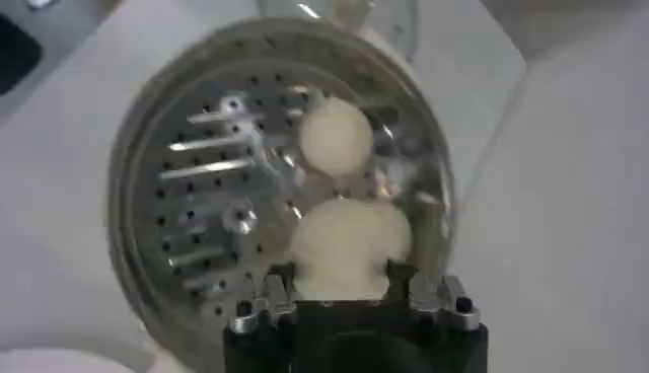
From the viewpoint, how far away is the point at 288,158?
1.079ft

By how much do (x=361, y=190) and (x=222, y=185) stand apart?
145 millimetres

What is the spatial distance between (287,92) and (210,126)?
8.3 centimetres

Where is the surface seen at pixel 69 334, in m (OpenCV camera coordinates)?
(-0.292, 0.163, 0.370)

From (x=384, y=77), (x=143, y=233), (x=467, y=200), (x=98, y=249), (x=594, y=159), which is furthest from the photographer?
(x=467, y=200)

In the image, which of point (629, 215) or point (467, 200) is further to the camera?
point (467, 200)

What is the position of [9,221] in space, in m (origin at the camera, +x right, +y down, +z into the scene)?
(-0.343, 0.033, 0.353)

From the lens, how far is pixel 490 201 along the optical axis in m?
0.572

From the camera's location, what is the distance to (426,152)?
33.1 cm

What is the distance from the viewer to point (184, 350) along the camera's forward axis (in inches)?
9.08

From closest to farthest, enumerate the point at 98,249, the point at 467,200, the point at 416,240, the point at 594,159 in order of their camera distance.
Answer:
1. the point at 416,240
2. the point at 98,249
3. the point at 594,159
4. the point at 467,200

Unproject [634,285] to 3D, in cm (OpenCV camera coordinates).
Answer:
(32.3, 9.9, 34.4)

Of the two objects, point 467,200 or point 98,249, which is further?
point 467,200

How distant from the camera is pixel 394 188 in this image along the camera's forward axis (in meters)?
0.373

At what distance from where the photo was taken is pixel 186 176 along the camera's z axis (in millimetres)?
290

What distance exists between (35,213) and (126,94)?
167mm

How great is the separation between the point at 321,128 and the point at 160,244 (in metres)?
0.175

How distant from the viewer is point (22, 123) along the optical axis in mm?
362

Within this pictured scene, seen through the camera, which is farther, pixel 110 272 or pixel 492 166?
pixel 492 166

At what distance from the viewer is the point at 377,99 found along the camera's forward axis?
0.339 meters

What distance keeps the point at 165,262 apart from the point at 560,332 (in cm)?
42.6

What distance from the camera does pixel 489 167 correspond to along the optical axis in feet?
2.044

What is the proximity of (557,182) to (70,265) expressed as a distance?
25.78 inches
